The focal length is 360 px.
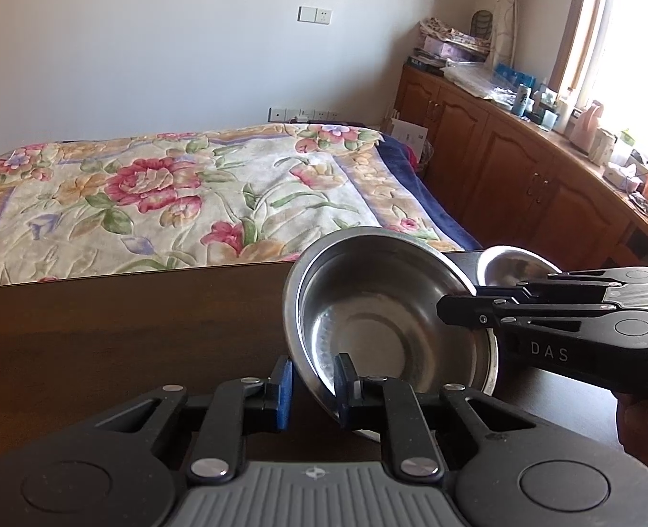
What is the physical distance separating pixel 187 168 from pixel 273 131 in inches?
13.88

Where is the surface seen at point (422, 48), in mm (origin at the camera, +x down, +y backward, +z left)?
(-1211, -1691, -554)

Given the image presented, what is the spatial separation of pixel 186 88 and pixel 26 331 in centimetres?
171.5

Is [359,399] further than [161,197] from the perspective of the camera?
No

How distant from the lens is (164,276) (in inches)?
10.40

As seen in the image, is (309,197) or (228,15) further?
(228,15)

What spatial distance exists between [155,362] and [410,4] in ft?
6.901

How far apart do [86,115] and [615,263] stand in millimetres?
2341

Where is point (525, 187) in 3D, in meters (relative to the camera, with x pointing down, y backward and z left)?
(-0.304, -1.214, -0.780)

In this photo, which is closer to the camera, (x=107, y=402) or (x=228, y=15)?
(x=107, y=402)

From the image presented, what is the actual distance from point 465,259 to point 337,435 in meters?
0.229

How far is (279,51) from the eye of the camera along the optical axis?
1.589 meters

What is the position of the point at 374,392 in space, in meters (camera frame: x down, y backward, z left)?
(0.039, -0.102, -0.015)

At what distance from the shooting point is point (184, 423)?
0.084m

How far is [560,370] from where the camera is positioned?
12.1cm

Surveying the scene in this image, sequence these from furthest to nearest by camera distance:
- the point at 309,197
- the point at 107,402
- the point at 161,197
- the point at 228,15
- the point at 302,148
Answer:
the point at 228,15
the point at 302,148
the point at 309,197
the point at 161,197
the point at 107,402

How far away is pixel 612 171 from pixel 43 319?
142.6 centimetres

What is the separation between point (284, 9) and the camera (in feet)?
4.713

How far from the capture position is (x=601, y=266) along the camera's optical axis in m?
0.921

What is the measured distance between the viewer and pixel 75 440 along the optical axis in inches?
2.25

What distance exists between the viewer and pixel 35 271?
0.541 m

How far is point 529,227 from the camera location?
3.987 ft

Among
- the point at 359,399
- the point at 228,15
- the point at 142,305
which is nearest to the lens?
the point at 359,399
